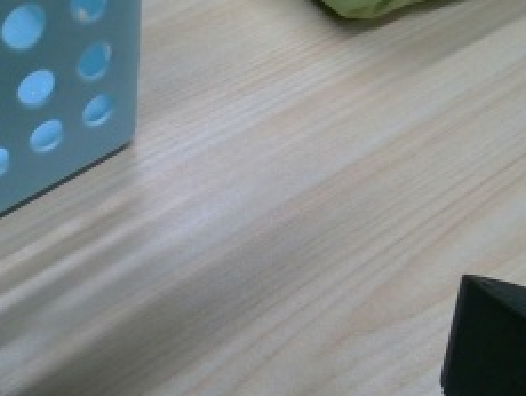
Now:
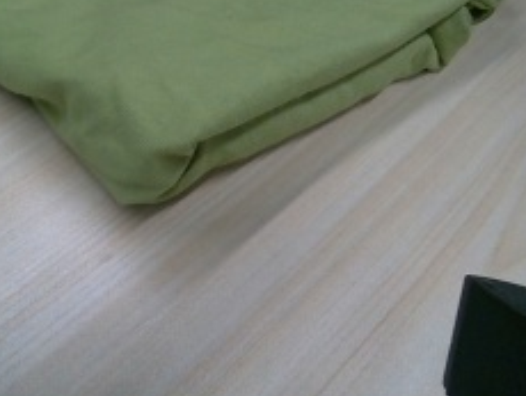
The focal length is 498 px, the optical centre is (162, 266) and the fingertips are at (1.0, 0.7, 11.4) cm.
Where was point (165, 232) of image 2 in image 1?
[369, 46]
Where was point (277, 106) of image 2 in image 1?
out of view
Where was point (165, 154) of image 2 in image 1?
out of view
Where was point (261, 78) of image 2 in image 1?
out of view
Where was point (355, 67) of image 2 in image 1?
out of view
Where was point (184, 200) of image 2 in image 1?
[389, 24]
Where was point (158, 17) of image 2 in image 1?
out of view
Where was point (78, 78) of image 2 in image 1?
out of view
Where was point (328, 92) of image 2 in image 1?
out of view
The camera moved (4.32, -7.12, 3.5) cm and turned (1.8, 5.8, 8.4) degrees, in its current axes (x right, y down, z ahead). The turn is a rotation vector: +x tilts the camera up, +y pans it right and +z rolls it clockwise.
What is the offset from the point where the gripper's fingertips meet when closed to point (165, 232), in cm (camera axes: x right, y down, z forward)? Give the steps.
Same point in image 1: (369, 46)
Lens distortion: small
With the camera's turn undone = (369, 46) rotated by (-1.8, -5.8, -8.4) degrees = (279, 48)
Parallax in y = 48 − 232 = -184 px
Pixels from centre = 48 − 266 = -218 px
Depth = (focal length × move down − pixels from centre × move ahead) ÷ parallax = (498 × (-7.12) − (-218) × 3.5) ÷ (-184) = (-3545.76 − (-763)) ÷ (-184) = -2782.76 ÷ (-184) = 15.1 cm
Right of the camera = (x − centre x) × depth ÷ focal length = (165 − 162) × 15.1 ÷ 498 = 0.1 cm
Down from the camera = (y − centre y) × depth ÷ focal length = (232 − 266) × 15.1 ÷ 498 = -1.0 cm
From the fingertips = (right, down, depth) − fingertips = (0.1, -1.0, 15.1) − (1.0, 0.7, 11.4) = (-0.9, -1.7, 3.7) cm
Between the fingers? no
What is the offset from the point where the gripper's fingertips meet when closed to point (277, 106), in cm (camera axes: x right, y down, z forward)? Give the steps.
Same point in image 1: out of view, so can't triangulate
Depth by eye ≈ 14.9 cm
Right of the camera = (x − centre x) × depth ÷ focal length = (277 − 162) × 14.9 ÷ 498 = 3.4 cm
Down from the camera = (y − centre y) × depth ÷ focal length = (106 − 266) × 14.9 ÷ 498 = -4.8 cm
From the fingertips = (right, down, depth) − fingertips = (3.4, -4.8, 14.9) − (1.0, 0.7, 11.4) = (2.4, -5.5, 3.5) cm
Between the fingers? no
